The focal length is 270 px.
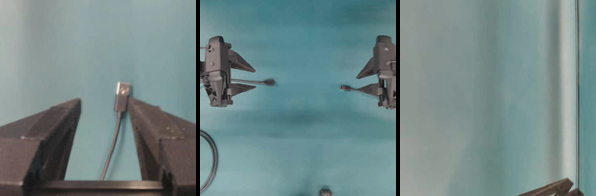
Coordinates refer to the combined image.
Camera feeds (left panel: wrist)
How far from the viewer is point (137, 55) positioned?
28.1 centimetres

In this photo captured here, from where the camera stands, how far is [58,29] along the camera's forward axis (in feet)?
0.938

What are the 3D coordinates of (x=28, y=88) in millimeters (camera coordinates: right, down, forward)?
(-72, -10, 278)

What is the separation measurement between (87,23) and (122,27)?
0.124 ft

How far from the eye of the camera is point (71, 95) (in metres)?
0.276

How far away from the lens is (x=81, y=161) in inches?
10.49

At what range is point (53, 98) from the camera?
0.903 ft

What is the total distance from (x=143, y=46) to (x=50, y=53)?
99mm

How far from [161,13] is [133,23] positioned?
32mm

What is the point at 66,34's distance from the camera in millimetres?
285

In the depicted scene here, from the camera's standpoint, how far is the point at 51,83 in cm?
27.8

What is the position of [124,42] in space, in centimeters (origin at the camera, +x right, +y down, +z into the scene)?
(2.8, -5.9, 28.3)

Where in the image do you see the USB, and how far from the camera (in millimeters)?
(122, 96), 267 millimeters

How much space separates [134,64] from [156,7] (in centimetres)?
6.8

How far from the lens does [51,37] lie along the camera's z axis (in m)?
0.285
